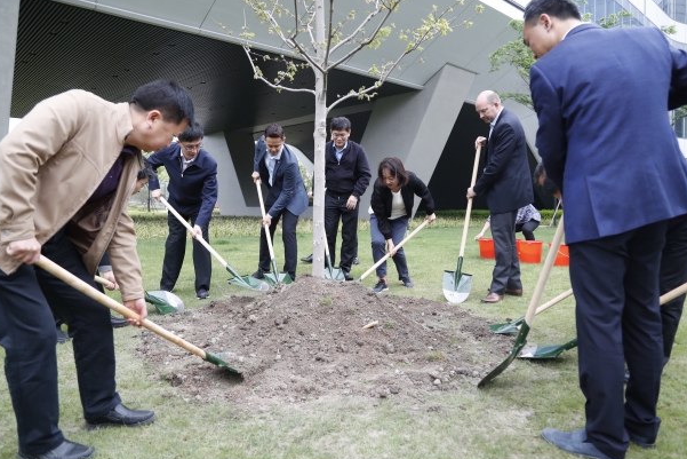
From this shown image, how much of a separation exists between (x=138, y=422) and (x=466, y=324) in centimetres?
272

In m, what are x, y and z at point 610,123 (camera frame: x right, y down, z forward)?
(1.05, -0.42, 2.12)

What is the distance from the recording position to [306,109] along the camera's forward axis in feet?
65.1

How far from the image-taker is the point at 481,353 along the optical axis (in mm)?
3696

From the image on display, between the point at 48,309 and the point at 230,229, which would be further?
the point at 230,229

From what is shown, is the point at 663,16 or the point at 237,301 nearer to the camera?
the point at 237,301

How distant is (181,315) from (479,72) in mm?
14591

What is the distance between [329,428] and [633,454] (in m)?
1.30

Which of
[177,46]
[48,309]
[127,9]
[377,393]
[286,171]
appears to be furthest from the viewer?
[177,46]

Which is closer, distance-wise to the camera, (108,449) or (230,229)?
(108,449)

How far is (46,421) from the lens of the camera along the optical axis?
2161 millimetres

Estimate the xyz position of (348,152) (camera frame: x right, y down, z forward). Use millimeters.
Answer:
(58, -973, 6825)

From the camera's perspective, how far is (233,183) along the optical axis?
83.3 ft

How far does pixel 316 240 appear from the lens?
490 cm

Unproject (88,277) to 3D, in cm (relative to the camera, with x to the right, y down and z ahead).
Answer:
(-122, 23, 255)

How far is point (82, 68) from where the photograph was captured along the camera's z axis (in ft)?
44.4

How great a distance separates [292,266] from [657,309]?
431cm

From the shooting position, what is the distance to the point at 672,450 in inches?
91.6

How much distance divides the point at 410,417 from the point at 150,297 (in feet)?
10.1

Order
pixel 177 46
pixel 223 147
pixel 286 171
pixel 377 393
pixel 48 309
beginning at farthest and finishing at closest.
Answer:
pixel 223 147, pixel 177 46, pixel 286 171, pixel 377 393, pixel 48 309

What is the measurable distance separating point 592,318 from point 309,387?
150 centimetres

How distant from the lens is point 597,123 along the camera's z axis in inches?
84.5

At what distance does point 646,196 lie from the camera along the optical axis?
6.89ft
